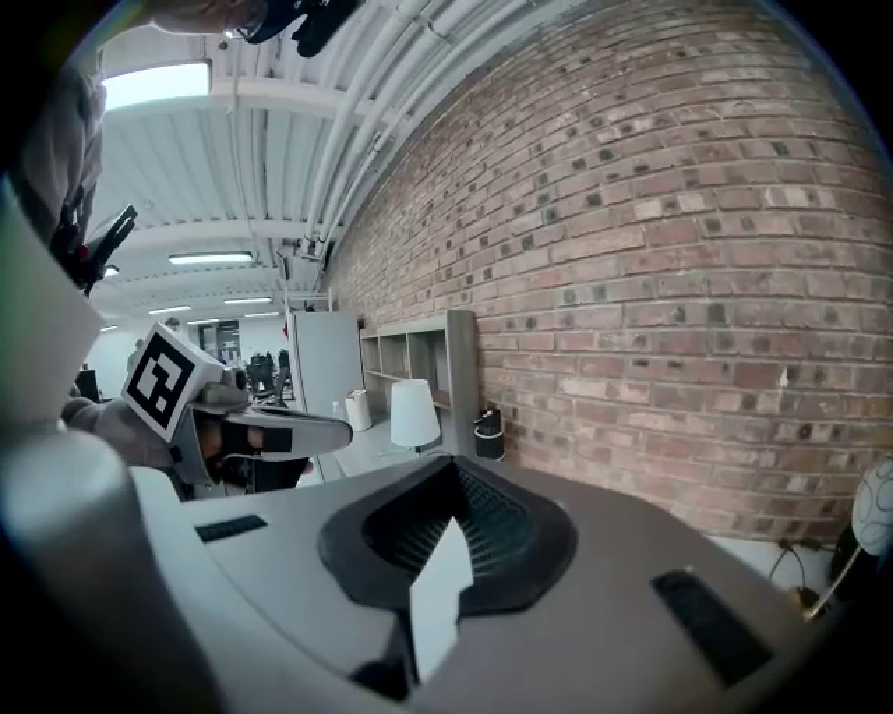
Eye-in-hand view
What is the longest measurement of the white-shaded lamp near (413, 423)? Use centimeters.
Somewhere around 19.9 cm.
Is the white-shaded lamp near (413, 423) more than 20 cm wide, edge to edge?
No
i need the depth for the white-shaded lamp near (413, 423)
Use centimeters.
The camera is 59.1 cm from the white-shaded lamp near (413, 423).
